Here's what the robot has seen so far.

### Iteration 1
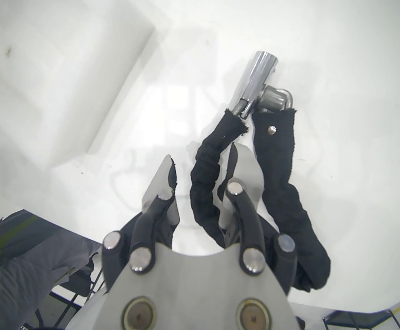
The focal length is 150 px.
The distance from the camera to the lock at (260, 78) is 110 mm.
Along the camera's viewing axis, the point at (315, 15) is 101 mm out.
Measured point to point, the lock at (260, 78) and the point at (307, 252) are 168 mm apart.
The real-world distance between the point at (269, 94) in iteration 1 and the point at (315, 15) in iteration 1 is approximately 70 mm.
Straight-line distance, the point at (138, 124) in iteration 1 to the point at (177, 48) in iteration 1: 79 mm.

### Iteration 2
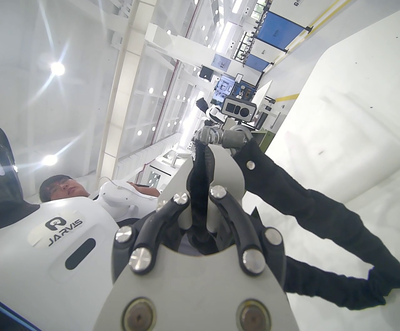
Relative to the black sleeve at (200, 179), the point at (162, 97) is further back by 5067 mm.
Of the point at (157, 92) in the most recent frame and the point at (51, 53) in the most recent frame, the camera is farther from the point at (157, 92) in the most recent frame.
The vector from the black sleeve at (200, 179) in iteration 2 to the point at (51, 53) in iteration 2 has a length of 3665 mm.
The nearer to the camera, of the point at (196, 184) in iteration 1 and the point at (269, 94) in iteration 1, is the point at (269, 94) in iteration 1.
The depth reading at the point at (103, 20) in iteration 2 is 2676 mm.
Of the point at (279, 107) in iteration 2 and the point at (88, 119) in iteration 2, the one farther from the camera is the point at (88, 119) in iteration 2.
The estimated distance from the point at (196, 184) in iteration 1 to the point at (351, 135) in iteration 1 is 148 mm.
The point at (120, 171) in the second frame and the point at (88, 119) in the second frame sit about 1837 mm from each other.
